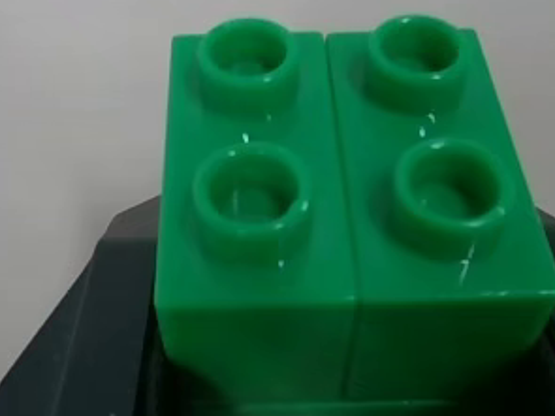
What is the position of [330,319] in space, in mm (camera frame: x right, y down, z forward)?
(4, 9, 62)

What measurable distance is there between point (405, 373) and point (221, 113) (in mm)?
30

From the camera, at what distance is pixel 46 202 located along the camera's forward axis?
114 millimetres

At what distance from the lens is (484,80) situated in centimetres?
7.5

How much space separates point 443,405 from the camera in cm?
7.4

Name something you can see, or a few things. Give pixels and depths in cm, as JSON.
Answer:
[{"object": "green cube", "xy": [337, 215], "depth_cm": 6.5}]

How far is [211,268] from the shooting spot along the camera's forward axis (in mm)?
62

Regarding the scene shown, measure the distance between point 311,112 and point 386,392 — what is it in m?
0.028

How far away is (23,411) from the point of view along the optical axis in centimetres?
6.1

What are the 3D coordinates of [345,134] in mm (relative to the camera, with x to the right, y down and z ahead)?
(6, -7, 71)

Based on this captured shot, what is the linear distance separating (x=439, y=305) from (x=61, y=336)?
0.033 metres

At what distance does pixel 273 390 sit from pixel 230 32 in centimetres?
3.5

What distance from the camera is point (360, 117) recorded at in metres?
0.072

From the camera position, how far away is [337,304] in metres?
0.061

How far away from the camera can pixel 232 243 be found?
0.061 metres
